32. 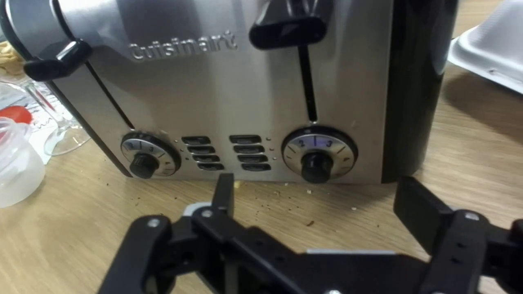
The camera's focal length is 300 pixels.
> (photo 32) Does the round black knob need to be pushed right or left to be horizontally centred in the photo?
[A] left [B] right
[B]
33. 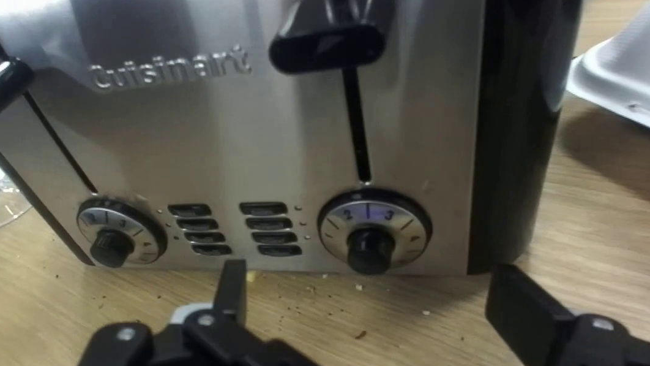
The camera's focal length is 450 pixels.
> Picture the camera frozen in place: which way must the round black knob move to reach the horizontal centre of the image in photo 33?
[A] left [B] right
[B]
